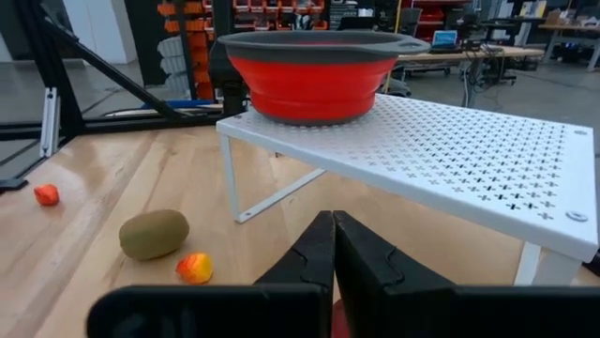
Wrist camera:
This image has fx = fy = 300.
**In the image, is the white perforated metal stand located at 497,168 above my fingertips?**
yes

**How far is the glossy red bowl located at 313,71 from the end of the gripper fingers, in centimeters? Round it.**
17 centimeters

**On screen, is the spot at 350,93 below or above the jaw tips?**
above

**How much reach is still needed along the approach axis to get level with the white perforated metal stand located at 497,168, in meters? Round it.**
0.11 meters

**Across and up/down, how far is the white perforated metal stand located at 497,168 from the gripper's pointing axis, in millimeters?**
right by 134 millimeters, then down by 21 millimeters

